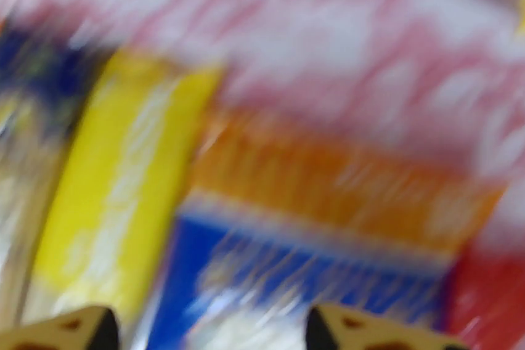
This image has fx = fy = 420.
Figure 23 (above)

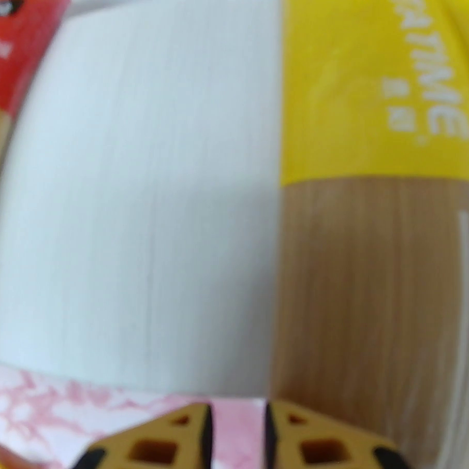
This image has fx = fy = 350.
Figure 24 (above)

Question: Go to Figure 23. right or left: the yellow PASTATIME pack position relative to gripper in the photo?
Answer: left

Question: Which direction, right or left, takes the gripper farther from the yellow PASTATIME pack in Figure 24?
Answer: left

